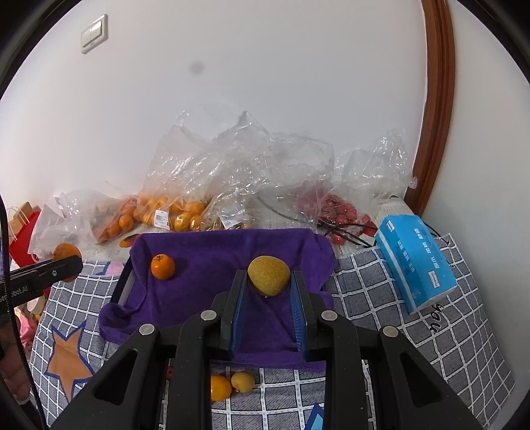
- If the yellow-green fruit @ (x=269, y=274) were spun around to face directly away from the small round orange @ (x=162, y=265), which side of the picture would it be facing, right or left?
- Right.
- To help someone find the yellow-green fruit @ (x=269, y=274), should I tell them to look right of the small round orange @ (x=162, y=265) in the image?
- Yes.
